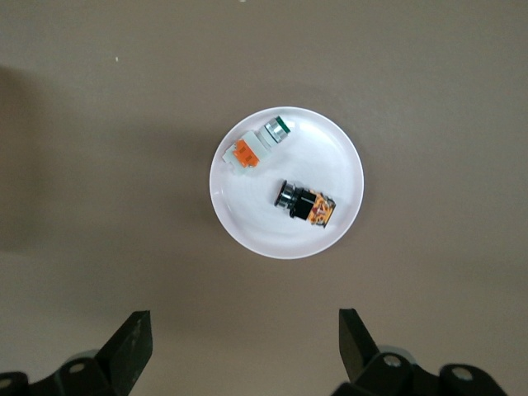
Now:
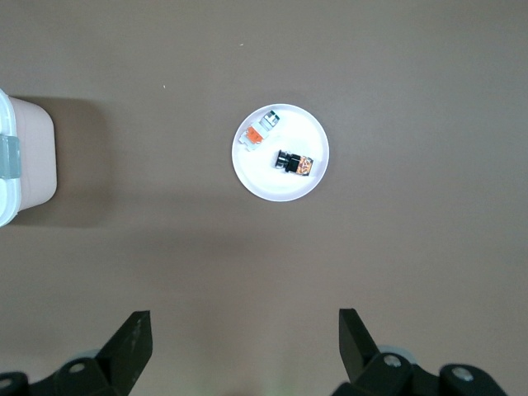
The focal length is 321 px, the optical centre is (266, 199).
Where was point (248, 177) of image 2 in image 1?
[233, 218]
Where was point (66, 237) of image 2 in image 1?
out of view
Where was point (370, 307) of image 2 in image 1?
out of view
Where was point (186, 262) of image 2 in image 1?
hidden
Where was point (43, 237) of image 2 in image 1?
out of view
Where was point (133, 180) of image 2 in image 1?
[65, 196]
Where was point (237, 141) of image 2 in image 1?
[219, 159]
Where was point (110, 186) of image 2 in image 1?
[33, 201]
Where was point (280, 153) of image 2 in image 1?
[285, 185]
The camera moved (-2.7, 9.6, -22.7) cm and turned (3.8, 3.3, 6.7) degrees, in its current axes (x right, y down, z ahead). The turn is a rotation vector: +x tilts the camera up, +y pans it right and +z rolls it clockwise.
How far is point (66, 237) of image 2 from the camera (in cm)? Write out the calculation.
In image 1: out of view, so can't triangulate
Depth by eye ≈ 66.2 cm
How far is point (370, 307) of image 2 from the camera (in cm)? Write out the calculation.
In image 1: out of view, so can't triangulate
Depth by eye ≈ 66.5 cm
